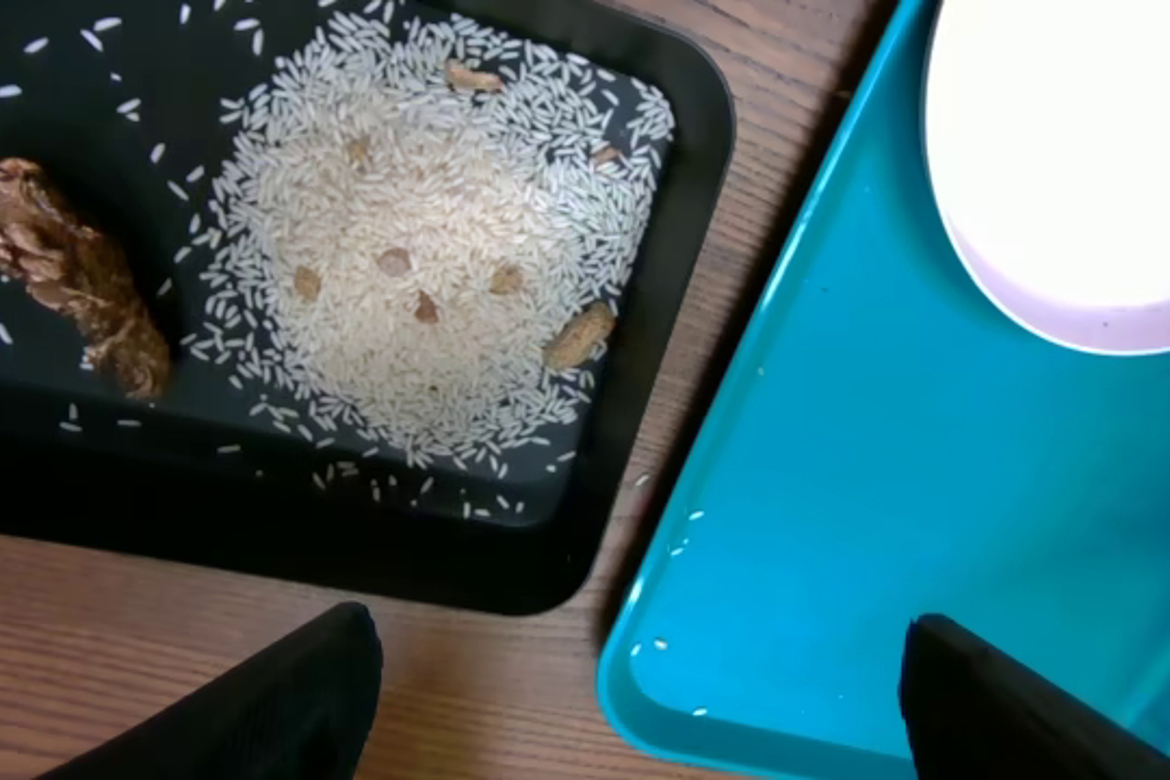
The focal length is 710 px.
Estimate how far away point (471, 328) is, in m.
0.23
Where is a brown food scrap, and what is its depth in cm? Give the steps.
Position in the image: (57, 274)
Endpoints: (42, 303), (105, 234)
Size in pixels = √((105 - 42)² + (303 - 234)²) = 93 px
Real size ≈ 2.5 cm
Distance = focal length × real size / size in pixels = 710 × 2.5 / 93 = 19.1 cm
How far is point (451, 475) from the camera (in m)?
0.26
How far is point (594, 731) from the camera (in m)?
0.31
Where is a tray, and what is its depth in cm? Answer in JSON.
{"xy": [926, 566], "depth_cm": 30.3}
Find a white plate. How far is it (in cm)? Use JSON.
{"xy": [1140, 176], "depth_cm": 25.0}
